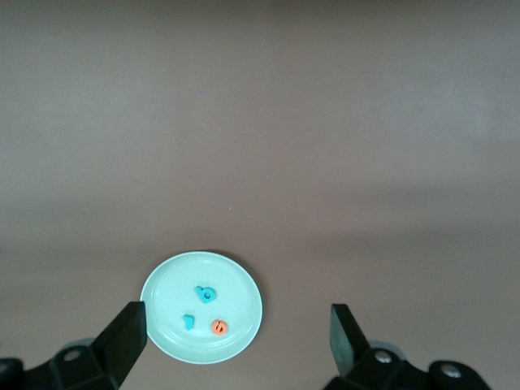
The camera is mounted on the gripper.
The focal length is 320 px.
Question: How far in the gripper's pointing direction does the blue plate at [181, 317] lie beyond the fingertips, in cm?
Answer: Approximately 34.7 cm.

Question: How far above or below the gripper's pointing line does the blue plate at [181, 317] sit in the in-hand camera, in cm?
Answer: Down 18.6 cm.

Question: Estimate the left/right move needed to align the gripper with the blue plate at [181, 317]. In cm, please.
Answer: Left 12.2 cm.

